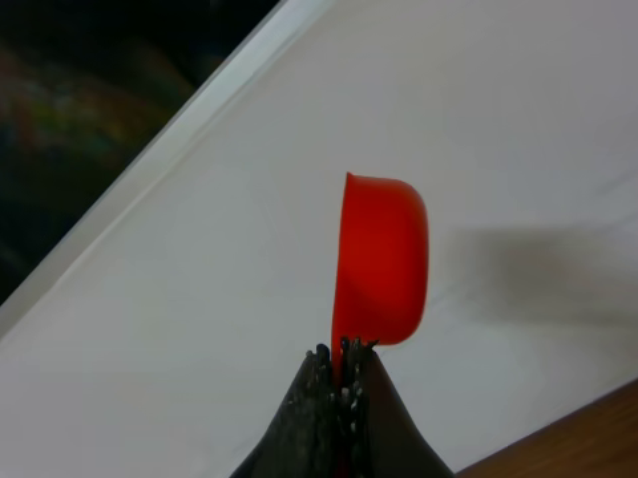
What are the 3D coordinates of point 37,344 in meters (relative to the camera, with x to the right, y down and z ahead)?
(-0.241, 0.091, 0.375)

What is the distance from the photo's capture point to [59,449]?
422mm

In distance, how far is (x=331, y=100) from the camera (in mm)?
273

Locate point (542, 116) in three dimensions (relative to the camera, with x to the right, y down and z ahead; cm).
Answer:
(13.9, -7.6, 26.0)

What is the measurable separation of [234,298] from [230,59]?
0.173 metres

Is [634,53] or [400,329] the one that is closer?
[400,329]

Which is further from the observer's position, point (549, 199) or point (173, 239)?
point (173, 239)

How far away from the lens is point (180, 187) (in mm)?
308

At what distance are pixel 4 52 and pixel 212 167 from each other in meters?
1.871

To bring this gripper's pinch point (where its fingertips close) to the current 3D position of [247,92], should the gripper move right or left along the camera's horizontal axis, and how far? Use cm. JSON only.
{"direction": "left", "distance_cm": 4.9}

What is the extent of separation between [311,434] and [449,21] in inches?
9.92

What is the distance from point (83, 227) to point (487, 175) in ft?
1.019

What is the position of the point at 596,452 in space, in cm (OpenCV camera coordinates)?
(20.4, 15.7, 30.7)

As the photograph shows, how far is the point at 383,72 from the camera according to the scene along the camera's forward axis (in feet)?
0.861

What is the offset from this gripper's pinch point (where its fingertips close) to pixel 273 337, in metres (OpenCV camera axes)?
(-0.039, 0.045, 0.251)

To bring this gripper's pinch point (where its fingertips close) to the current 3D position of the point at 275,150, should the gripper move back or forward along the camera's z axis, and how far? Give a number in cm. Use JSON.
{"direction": "forward", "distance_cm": 19.4}

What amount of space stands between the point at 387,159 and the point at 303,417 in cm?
23.0

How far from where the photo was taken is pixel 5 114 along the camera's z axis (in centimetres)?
170.7

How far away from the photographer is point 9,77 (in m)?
1.685

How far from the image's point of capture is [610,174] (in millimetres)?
268

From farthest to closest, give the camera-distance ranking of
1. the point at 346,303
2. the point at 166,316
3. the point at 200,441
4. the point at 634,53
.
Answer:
the point at 200,441 > the point at 166,316 > the point at 634,53 > the point at 346,303

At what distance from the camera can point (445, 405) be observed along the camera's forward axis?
35.4cm

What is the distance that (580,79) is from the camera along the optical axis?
250 mm

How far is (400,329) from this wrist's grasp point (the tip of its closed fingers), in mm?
23

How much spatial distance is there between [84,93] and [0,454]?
5.775 feet

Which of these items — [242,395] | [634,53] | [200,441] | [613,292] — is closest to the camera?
[634,53]

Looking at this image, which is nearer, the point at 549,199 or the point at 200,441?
the point at 549,199
